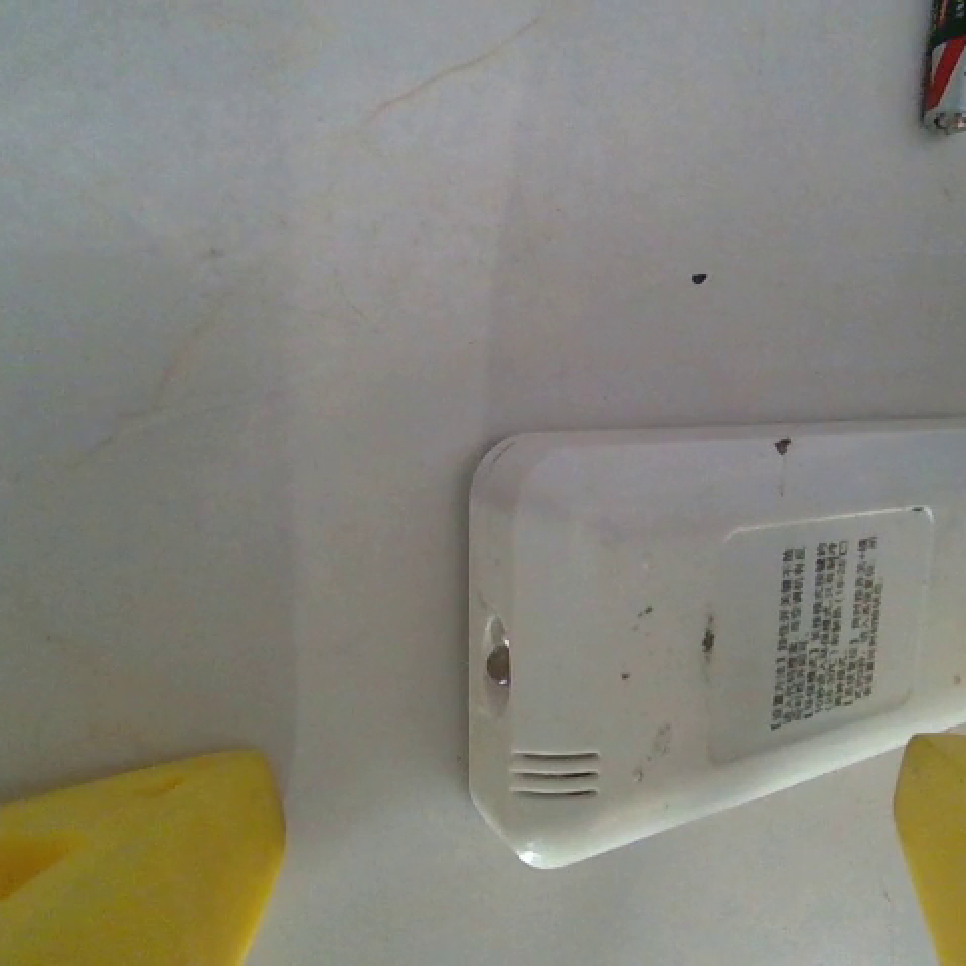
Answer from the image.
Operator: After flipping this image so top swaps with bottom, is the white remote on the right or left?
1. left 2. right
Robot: 2
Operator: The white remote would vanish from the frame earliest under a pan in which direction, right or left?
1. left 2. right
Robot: 1
